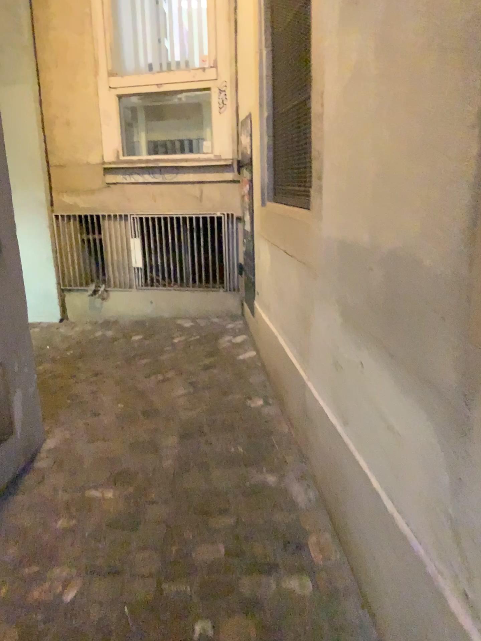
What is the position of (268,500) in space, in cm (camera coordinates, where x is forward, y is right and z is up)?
(189, 10, -67)

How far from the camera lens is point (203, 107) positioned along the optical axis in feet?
13.3

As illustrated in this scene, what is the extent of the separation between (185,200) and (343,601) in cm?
312

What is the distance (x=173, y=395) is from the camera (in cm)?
279

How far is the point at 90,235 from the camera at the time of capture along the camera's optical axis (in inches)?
171

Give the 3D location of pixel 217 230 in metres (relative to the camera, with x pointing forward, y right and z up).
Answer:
(4.06, -0.16, 0.64)

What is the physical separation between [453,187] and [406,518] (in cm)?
71

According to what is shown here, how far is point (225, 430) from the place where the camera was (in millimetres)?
2381

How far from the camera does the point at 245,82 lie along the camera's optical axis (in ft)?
10.7

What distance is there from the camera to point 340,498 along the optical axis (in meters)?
1.64

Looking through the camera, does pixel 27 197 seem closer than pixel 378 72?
No

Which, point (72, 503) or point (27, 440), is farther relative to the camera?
point (27, 440)

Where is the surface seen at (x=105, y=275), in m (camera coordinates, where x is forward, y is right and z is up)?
(4.40, -1.11, 0.32)

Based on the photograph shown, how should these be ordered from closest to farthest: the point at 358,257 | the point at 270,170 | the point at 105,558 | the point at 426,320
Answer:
the point at 426,320 → the point at 358,257 → the point at 105,558 → the point at 270,170

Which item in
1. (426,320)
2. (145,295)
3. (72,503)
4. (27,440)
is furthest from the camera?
(145,295)

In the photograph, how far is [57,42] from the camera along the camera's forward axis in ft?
13.1

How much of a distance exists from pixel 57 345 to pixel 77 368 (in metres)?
0.58

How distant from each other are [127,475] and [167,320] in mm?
2114

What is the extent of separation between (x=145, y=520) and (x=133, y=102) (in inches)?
135

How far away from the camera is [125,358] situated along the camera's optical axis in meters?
3.39

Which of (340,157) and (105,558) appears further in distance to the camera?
(105,558)

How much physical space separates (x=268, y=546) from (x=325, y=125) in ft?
4.31

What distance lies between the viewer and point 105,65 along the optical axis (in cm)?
402
